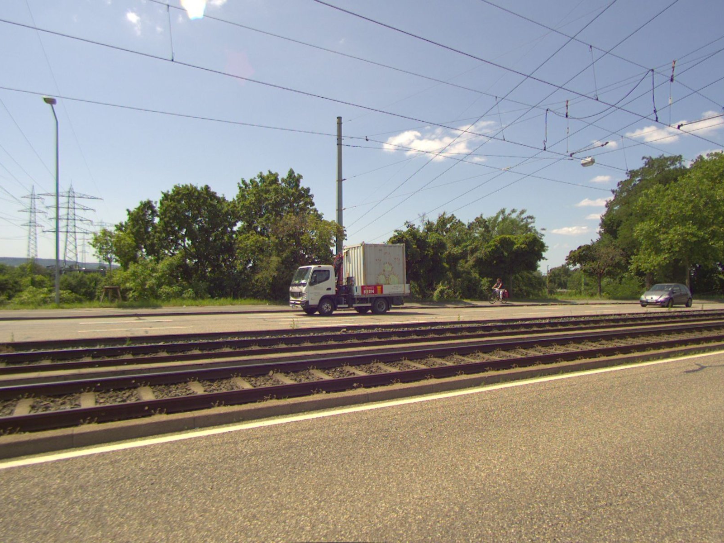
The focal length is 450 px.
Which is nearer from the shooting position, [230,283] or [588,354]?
[588,354]

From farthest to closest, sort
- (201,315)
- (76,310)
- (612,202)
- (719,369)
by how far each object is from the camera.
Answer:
(612,202) → (76,310) → (201,315) → (719,369)

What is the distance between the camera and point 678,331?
1377 cm

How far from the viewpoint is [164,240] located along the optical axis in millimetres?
26780

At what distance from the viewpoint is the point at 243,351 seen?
842 centimetres

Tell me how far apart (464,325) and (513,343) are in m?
3.59

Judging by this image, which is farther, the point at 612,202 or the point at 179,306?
the point at 612,202

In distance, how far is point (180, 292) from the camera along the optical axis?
983 inches

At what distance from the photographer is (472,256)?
118ft

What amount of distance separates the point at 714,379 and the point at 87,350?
10687 mm

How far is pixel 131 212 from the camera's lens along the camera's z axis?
26808mm

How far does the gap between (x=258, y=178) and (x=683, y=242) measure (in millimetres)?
39246

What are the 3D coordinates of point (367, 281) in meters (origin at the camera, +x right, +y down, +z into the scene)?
(0.23, 0.44, 21.01)

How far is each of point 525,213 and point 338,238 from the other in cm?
3558

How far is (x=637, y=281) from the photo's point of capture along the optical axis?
2368 inches

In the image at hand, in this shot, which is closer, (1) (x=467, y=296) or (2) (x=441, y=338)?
(2) (x=441, y=338)

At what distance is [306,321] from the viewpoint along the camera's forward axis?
47.4 feet

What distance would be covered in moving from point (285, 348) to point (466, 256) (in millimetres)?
29532

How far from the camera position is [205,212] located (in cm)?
2775

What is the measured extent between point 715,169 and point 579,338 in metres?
51.8

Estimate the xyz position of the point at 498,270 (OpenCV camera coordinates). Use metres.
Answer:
(10.94, -0.06, 36.27)

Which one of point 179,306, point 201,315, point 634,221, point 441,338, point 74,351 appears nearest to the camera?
point 74,351

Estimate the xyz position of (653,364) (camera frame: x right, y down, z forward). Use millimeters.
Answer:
(4975, 1537, 7846)
